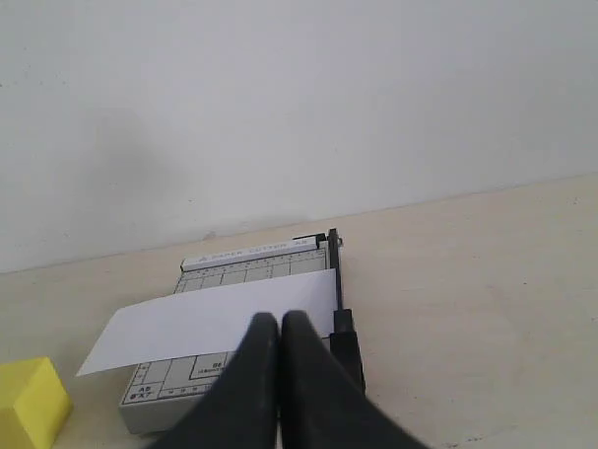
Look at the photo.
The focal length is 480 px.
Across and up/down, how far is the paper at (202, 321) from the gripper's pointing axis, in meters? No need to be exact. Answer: left 0.07 meters; down 0.19 meters
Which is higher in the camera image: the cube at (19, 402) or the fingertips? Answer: the fingertips
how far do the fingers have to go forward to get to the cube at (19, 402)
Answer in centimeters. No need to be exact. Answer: roughly 22 centimeters
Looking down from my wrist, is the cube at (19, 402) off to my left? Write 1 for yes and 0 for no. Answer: 1
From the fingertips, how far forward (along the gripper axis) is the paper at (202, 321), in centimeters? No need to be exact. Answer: roughly 31 centimeters
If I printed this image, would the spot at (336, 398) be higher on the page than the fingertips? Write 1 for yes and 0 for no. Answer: 0
